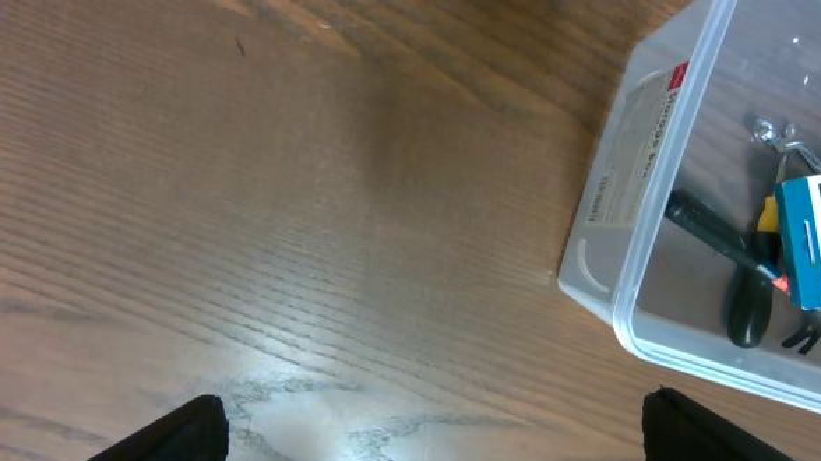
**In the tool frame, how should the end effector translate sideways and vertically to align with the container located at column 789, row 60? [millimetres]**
225 millimetres to the right, then 55 millimetres up

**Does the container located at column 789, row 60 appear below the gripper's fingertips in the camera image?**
no

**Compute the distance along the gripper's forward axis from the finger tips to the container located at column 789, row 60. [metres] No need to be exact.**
0.25 metres

